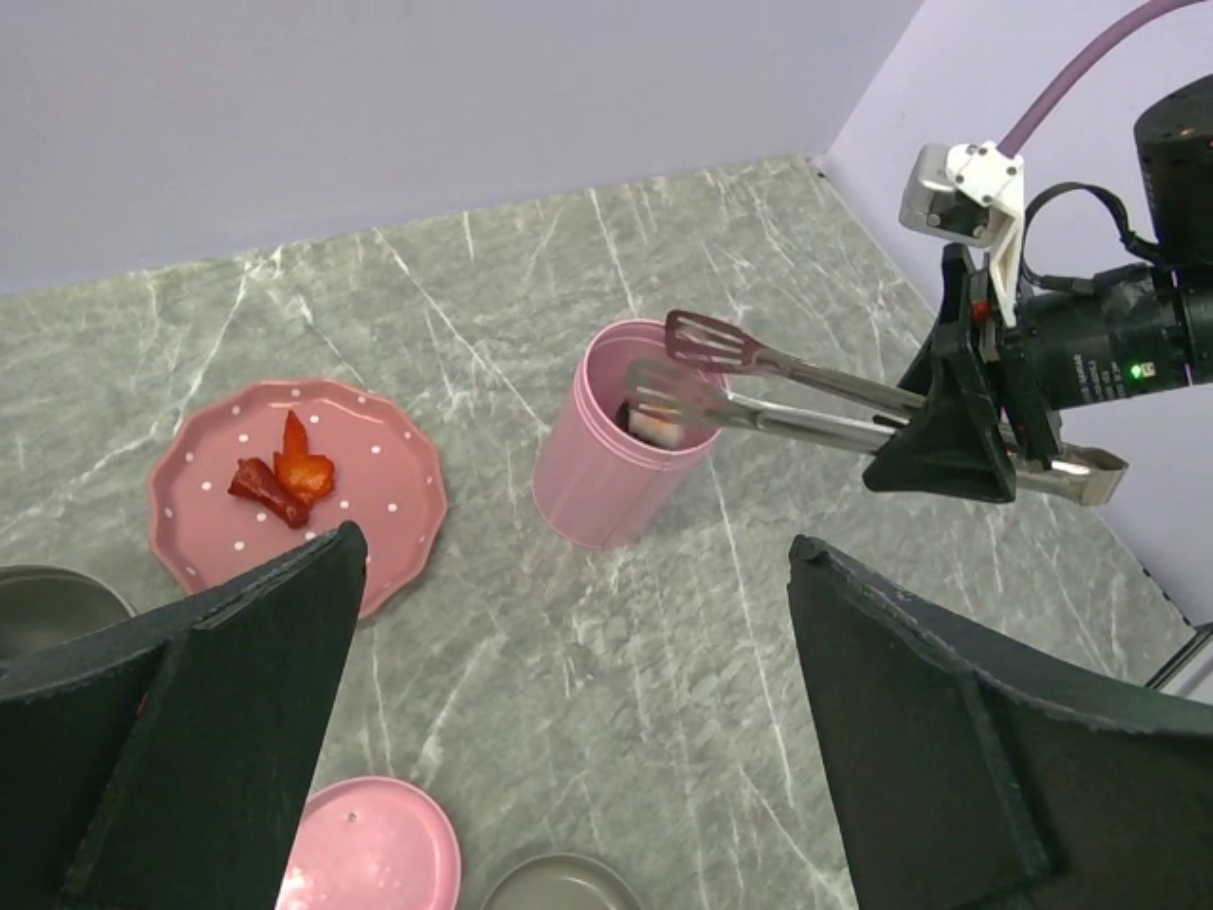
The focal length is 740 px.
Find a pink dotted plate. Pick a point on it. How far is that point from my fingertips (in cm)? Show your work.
Where the fingertips would meet: at (574, 548), depth ~ 14.9 cm
Pink dotted plate: at (213, 535), depth ~ 50.1 cm
Forward = object depth - fingertip depth = 50.1 - 14.9 = 35.2 cm
Right of the fingertips ~ -26.0 cm
Down from the fingertips ~ 3.4 cm
Distance = sqrt(forward**2 + right**2 + down**2) = sqrt(35.2**2 + (-26.0)**2 + 3.4**2) = 43.9 cm
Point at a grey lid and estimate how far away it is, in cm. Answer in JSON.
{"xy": [558, 880], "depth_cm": 46.6}
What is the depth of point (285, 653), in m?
0.11
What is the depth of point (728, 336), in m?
0.44
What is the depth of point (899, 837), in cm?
9.3
